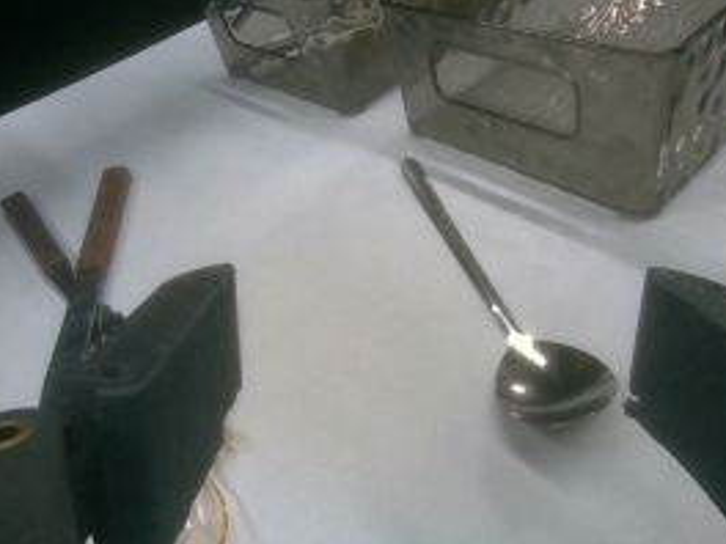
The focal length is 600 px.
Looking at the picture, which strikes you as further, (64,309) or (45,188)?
(45,188)

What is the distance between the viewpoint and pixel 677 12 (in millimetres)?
376

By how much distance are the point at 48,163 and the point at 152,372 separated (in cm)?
40.3

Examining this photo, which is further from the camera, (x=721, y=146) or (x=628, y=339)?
(x=721, y=146)

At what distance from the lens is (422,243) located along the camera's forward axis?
27.4cm

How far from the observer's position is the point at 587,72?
22.4cm

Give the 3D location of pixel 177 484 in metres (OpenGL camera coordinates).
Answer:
(-0.023, -0.027, -0.076)

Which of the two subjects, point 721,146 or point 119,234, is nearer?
point 721,146

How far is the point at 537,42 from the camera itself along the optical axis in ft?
0.767

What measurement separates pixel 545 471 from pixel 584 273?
0.290ft

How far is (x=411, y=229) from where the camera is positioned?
283 mm

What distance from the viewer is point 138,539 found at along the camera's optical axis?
0.235 ft

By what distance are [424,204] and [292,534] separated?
0.534 ft

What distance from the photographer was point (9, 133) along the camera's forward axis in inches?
18.12

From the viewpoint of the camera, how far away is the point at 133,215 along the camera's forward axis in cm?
34.2

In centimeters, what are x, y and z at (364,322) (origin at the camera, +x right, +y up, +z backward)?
(0.1, -2.1, -24.7)

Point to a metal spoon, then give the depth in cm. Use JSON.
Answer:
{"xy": [551, 377], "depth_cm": 19.0}

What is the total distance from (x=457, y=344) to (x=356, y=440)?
0.053m
